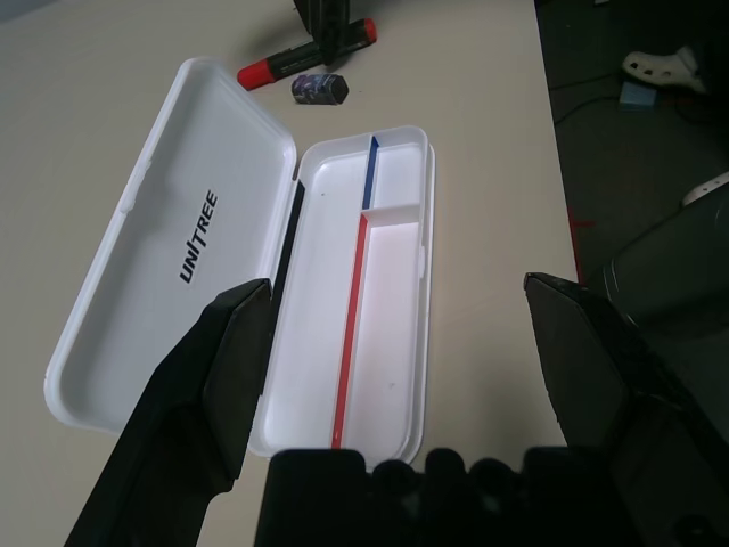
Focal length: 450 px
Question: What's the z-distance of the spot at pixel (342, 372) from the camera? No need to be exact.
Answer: 22 cm

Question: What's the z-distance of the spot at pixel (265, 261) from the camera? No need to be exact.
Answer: 26 cm

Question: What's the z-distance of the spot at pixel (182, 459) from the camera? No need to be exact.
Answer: 8 cm

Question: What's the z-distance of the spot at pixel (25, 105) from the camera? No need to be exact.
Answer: 51 cm

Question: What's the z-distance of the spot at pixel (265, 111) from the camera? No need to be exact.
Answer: 28 cm

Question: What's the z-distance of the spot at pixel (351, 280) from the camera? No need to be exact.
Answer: 25 cm

